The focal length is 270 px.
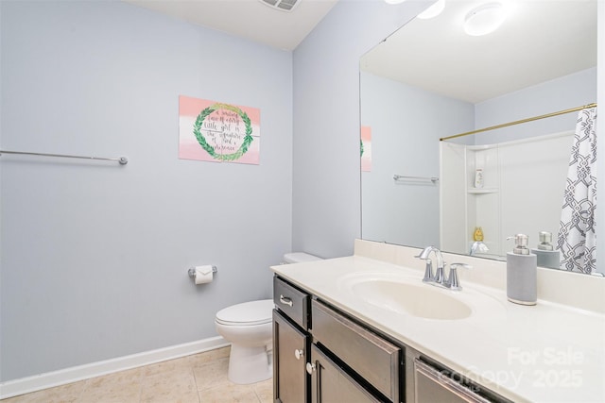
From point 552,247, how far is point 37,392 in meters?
2.56

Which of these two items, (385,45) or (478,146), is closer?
(478,146)

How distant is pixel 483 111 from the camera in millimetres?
1013

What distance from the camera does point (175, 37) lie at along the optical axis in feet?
6.18

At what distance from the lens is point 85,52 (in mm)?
1642

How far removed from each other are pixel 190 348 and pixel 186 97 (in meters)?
1.79

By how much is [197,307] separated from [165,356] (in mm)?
356

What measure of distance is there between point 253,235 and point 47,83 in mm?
1570

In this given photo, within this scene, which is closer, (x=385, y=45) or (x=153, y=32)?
(x=385, y=45)

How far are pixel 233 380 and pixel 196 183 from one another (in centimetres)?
130

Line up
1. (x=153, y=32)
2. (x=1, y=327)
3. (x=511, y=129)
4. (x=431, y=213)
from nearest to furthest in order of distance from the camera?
(x=511, y=129) < (x=431, y=213) < (x=1, y=327) < (x=153, y=32)

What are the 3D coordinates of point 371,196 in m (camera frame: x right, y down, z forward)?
(0.38, -0.03, 1.47)

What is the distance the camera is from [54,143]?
62.1 inches

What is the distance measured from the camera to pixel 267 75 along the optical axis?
2.20m

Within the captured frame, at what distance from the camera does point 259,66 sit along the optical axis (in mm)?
2160

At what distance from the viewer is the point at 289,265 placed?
130 centimetres

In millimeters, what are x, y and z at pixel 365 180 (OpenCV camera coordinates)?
(353, -117, 1497)

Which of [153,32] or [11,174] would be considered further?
[153,32]

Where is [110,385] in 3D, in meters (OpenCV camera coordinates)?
(-1.13, 1.09, 1.57)

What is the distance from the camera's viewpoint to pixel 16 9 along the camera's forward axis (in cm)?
150

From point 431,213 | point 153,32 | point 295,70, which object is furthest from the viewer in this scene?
point 295,70

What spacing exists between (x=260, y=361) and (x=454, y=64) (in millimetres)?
1872

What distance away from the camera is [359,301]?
81cm
